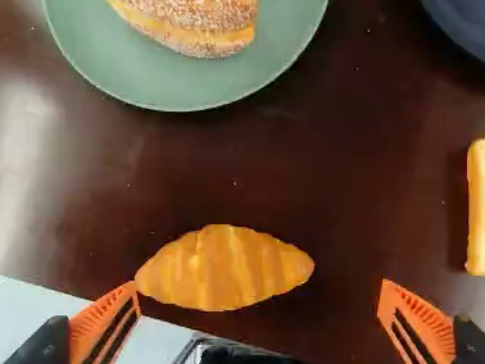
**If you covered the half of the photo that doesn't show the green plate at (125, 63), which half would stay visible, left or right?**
left

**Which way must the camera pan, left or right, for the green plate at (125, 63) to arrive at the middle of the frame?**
left

